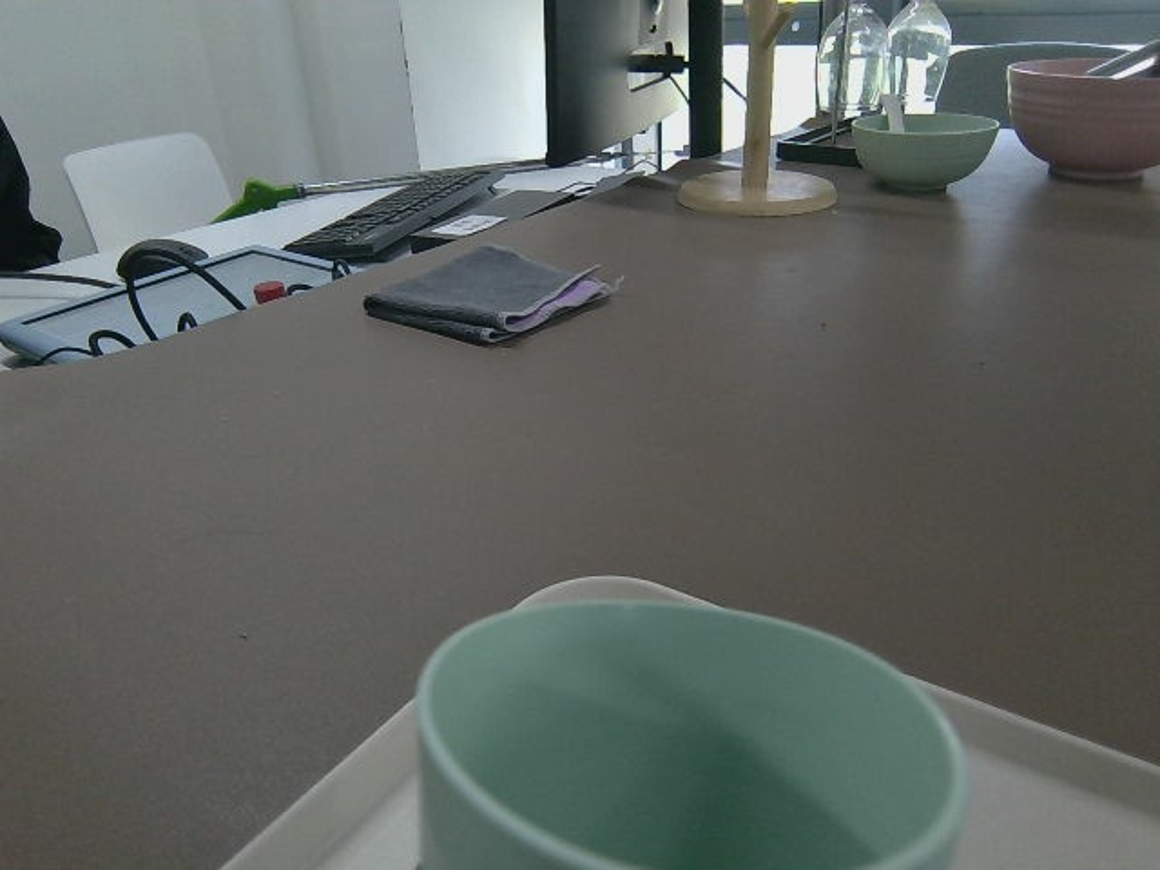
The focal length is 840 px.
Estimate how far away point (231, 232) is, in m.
1.194
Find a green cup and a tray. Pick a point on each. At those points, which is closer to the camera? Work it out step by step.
Green cup: at (602, 734), depth ≈ 16.0 cm
Tray: at (1061, 802), depth ≈ 21.0 cm
Depths: 16.0 < 21.0
Answer: green cup
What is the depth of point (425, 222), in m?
1.141
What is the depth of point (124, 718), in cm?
25.2
